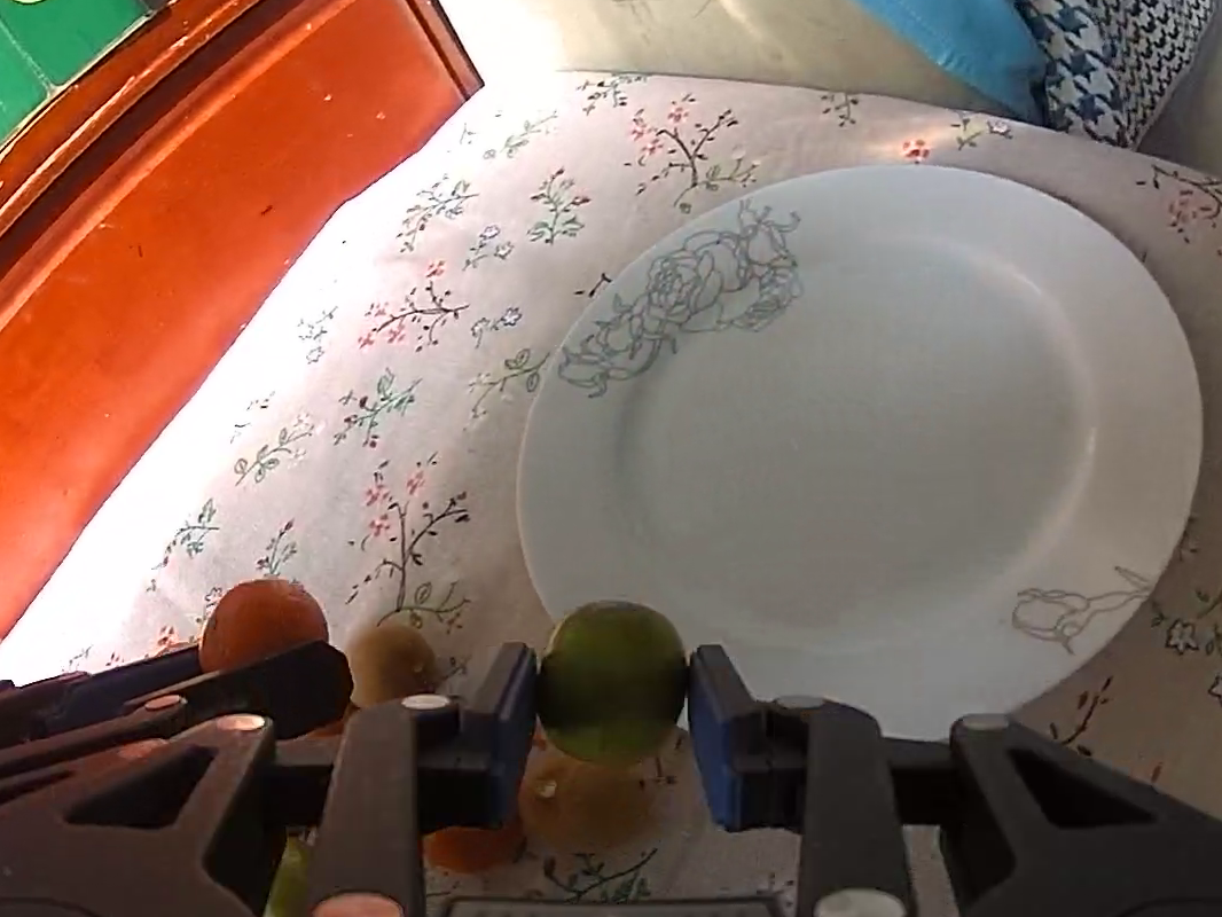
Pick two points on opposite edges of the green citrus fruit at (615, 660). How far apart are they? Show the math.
Actual span ≈ 2.9 cm
Endpoints: (599, 766), (625, 601)
Apparent span = sqrt((625 - 599)^2 + (766 - 601)^2) = 167 px
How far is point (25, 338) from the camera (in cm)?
35.3
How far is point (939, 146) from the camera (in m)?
0.291
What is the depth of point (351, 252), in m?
0.427
